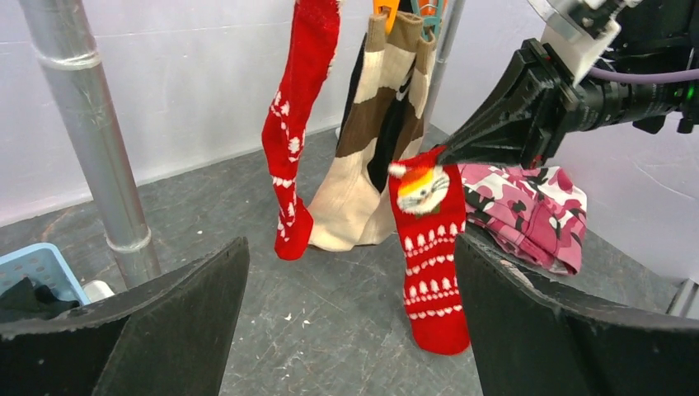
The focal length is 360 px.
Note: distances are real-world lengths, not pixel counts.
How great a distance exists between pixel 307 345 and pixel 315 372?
3.6 cm

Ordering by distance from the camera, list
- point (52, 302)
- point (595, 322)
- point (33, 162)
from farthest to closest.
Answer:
point (33, 162) → point (52, 302) → point (595, 322)

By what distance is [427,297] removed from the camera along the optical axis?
431mm

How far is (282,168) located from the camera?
29.6cm

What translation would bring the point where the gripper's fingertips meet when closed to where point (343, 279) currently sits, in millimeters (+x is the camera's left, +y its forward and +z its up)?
(16, 389, -102)

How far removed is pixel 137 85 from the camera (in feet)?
1.785

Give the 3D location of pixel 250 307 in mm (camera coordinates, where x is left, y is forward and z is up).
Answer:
(142, 480, -146)

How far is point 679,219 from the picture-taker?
0.646 meters

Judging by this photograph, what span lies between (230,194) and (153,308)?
578 mm

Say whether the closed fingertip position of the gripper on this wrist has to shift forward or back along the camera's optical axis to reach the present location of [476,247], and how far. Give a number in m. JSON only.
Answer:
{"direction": "back", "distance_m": 0.027}

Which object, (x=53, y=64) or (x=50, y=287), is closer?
(x=53, y=64)

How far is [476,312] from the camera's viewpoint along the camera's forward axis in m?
0.122

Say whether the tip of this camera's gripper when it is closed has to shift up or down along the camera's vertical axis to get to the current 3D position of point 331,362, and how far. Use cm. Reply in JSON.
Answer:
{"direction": "down", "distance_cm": 18.5}

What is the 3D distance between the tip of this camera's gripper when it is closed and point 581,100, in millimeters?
233

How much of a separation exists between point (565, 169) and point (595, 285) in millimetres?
264

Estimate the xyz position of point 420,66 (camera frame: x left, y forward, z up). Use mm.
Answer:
(-58, 314, 117)

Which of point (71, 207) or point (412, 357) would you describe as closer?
point (412, 357)

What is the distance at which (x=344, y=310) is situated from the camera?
499mm

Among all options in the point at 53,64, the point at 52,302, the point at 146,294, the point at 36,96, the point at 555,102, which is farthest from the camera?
the point at 36,96

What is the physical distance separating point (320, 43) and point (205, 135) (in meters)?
0.505

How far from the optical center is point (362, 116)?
0.334 m

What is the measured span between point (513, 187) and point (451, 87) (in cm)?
35.1

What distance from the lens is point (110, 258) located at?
1.636ft

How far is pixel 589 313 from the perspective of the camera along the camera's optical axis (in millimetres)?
69

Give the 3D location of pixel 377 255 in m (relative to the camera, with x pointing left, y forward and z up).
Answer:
(-0.037, 0.584, -0.092)

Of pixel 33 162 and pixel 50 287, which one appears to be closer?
pixel 50 287

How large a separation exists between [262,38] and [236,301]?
1.991 ft
